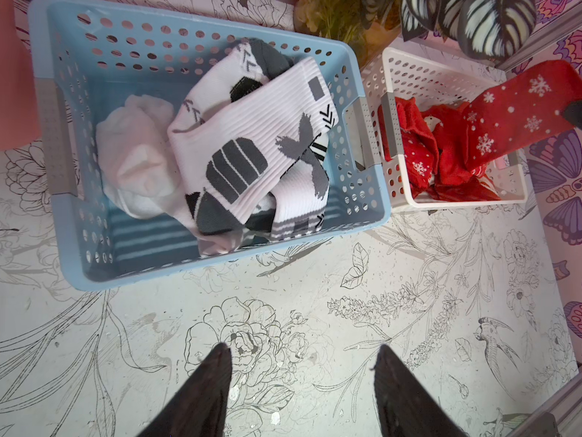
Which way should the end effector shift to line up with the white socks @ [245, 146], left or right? left
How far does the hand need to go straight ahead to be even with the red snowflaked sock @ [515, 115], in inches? 10.4
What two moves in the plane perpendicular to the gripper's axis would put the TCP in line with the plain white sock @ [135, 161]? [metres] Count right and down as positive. (-0.140, -0.034)
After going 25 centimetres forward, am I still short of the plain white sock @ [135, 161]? No.
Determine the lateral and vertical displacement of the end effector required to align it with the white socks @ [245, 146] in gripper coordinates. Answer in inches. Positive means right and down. (-2.1, -1.5)
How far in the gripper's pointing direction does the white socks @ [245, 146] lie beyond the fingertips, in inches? 6.8
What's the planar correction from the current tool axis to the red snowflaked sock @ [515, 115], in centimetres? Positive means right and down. (26.1, -5.5)
